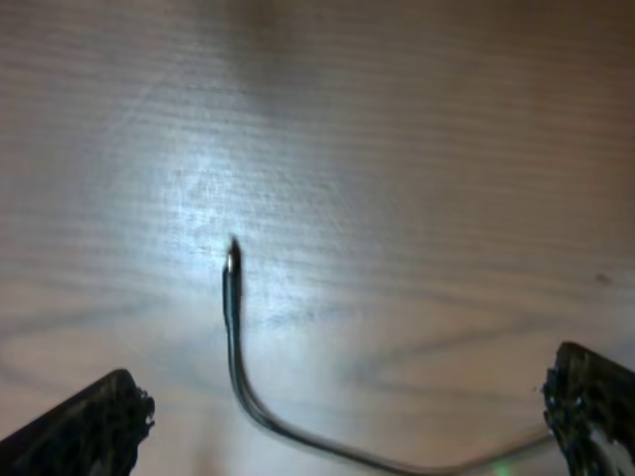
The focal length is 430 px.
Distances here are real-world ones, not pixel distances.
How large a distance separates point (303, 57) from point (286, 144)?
0.032m

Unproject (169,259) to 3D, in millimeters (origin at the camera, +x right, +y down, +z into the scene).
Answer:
(-64, 10, 189)

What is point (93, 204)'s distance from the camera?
174 mm

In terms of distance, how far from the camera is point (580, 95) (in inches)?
6.32

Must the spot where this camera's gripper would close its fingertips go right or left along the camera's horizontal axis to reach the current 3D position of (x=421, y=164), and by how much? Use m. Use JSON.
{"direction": "right", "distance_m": 0.039}

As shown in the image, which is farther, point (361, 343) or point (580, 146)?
point (361, 343)

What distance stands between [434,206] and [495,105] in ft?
0.153

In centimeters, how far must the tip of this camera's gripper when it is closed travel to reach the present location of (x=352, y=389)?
15.3

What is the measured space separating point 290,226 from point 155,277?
0.215 ft

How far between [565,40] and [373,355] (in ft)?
0.537

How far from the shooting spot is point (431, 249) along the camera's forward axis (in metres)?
0.193

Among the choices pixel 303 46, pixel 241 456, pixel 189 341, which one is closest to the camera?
pixel 303 46

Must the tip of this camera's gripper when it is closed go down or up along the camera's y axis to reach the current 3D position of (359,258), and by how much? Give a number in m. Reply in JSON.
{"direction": "up", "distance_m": 0.025}

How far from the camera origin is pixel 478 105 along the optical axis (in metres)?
0.161

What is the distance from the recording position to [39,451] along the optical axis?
6.7cm

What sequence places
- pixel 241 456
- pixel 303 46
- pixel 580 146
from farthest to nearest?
pixel 241 456 → pixel 580 146 → pixel 303 46

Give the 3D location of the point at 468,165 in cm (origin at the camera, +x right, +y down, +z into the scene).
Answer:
(6.2, -2.9, 17.3)

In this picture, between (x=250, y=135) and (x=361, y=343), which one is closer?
(x=250, y=135)

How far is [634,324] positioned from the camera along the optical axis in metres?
0.224

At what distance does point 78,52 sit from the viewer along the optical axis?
146mm

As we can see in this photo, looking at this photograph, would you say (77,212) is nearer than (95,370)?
Yes

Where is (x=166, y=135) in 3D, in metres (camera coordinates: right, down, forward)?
(-0.056, -0.038, 0.161)

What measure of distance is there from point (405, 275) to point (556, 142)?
0.085 metres

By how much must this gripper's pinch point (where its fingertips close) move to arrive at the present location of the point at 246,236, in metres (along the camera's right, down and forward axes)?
(-0.033, -0.035, 0.090)

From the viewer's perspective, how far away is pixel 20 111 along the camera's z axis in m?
0.155

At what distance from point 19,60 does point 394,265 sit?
0.162 metres

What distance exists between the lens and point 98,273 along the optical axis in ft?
0.628
